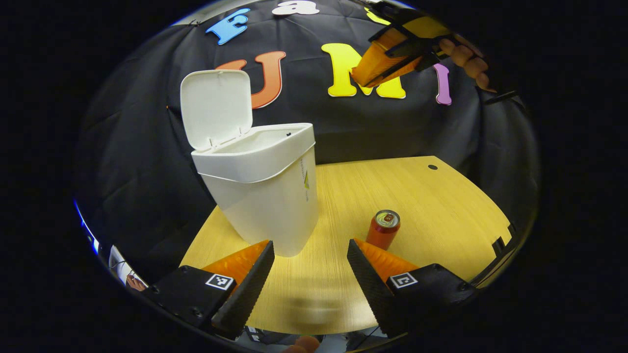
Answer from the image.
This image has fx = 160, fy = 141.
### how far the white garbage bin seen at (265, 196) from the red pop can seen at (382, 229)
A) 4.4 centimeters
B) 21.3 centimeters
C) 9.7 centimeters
B

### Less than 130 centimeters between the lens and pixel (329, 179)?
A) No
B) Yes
B

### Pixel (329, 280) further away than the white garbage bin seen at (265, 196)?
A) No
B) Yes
B

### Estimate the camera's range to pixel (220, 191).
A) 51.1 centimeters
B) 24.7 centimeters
B

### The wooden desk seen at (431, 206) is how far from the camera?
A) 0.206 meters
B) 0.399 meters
B

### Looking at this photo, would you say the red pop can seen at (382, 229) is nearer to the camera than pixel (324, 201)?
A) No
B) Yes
B

